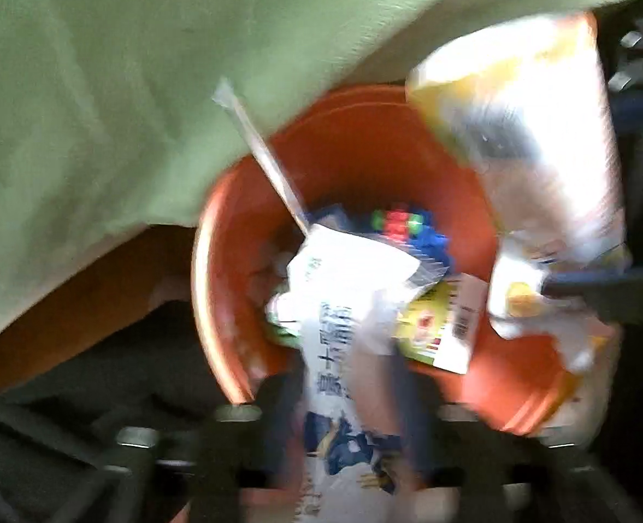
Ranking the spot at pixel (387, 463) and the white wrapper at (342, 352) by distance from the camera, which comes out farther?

white wrapper at (342, 352)

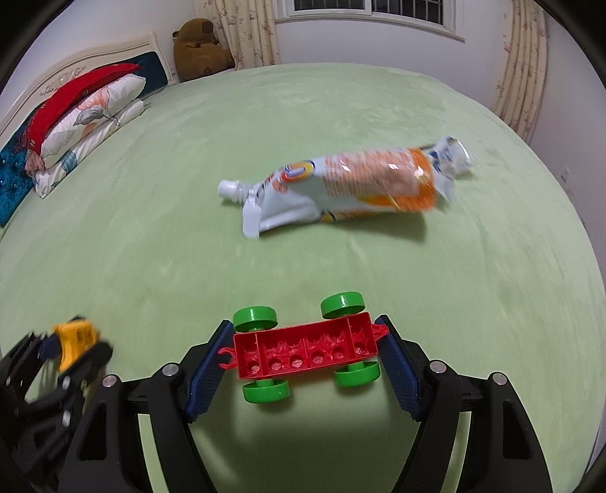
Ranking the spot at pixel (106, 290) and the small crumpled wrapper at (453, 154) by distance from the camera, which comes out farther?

small crumpled wrapper at (453, 154)

